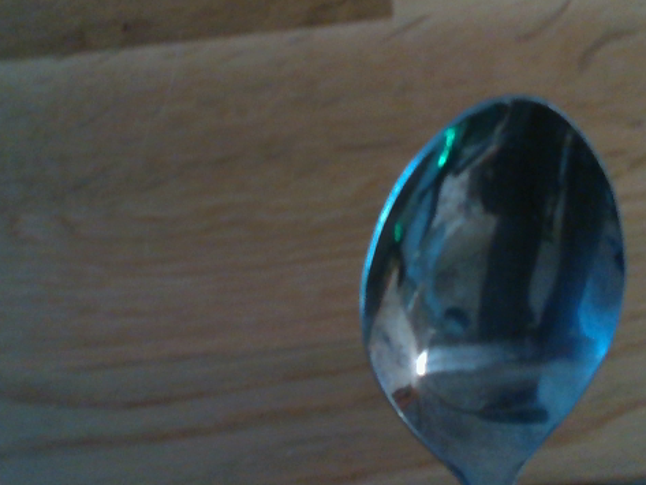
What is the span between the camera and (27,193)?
248 millimetres

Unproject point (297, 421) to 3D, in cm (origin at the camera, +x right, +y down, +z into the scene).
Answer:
(-0.7, 5.1, 24.0)

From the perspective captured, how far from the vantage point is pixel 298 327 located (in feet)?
0.794

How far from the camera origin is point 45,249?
9.69 inches

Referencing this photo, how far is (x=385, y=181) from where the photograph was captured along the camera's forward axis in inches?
9.63

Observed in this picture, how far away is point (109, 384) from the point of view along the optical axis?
24.2 cm

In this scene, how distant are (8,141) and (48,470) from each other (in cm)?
9.8

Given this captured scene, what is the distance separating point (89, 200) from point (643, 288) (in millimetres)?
163

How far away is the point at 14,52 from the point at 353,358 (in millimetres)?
139

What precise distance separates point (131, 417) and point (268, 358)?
0.141 ft

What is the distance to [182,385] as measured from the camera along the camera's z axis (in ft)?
0.793

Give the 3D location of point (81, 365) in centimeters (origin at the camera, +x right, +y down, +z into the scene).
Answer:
(-7.1, 3.6, 24.3)

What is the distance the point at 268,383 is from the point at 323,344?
1.9 centimetres

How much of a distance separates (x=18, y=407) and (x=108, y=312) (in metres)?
0.037

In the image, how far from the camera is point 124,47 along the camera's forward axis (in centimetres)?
25.1

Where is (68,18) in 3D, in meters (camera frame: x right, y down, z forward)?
(-0.078, -0.069, 0.252)

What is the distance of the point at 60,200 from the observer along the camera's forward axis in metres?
0.247

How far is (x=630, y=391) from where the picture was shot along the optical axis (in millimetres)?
238
